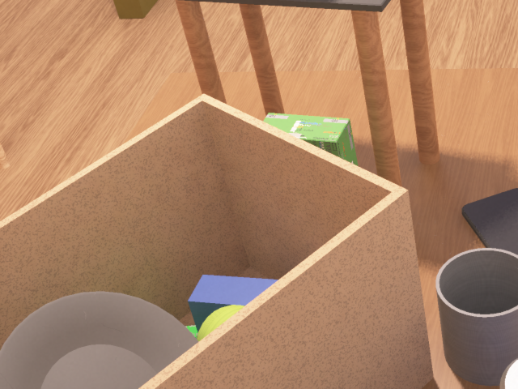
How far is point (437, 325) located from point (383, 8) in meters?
0.305

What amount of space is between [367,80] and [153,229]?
10.01 inches

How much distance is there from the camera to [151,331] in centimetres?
79.0

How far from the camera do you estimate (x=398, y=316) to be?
0.760 metres

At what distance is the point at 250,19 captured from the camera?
1.070m

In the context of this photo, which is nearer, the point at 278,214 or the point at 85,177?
the point at 85,177

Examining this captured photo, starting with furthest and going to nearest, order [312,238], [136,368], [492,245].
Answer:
[492,245] > [312,238] > [136,368]

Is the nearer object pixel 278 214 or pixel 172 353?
pixel 172 353

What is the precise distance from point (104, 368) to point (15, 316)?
10.9 centimetres

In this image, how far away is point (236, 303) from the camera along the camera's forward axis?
843mm

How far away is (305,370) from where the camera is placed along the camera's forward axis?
0.702 m

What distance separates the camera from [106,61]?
276.4 centimetres

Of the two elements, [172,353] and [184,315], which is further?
[184,315]

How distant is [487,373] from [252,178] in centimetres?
27.9

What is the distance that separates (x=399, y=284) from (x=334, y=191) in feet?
0.312

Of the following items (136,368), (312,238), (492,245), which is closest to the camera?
(136,368)

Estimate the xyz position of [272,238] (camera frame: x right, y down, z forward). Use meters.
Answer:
(0.013, 0.044, 0.918)

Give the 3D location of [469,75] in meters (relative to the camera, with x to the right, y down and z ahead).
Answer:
(0.277, -0.156, 1.209)

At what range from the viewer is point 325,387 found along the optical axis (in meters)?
0.728

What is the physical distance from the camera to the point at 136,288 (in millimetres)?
902

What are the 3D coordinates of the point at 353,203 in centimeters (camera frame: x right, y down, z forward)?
(7.8, 0.8, 76.0)

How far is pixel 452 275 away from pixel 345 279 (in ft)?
0.580

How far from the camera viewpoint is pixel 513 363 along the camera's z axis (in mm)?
692
